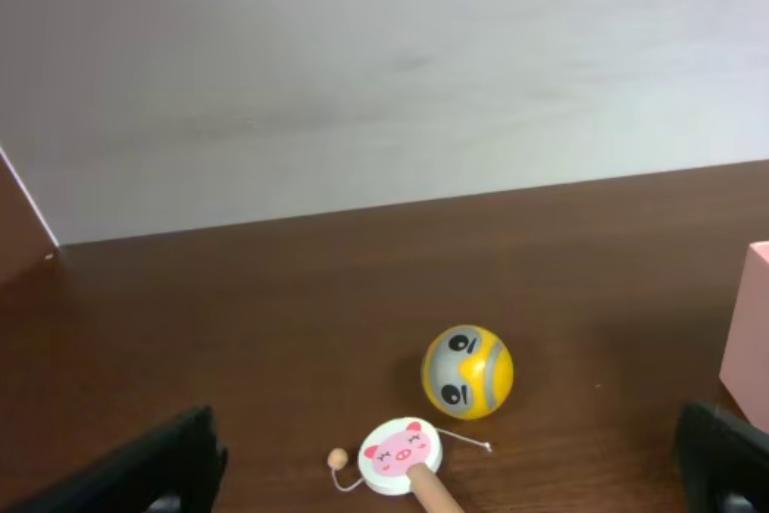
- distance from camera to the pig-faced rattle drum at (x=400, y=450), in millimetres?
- about 284 millimetres
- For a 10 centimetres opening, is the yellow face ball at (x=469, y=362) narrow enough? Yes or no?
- yes
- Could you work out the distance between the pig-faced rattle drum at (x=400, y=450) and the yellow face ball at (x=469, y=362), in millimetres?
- about 67 millimetres
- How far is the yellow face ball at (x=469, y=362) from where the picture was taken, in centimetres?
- about 28.1 centimetres
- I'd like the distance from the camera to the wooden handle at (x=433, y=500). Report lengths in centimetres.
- about 25.2 centimetres
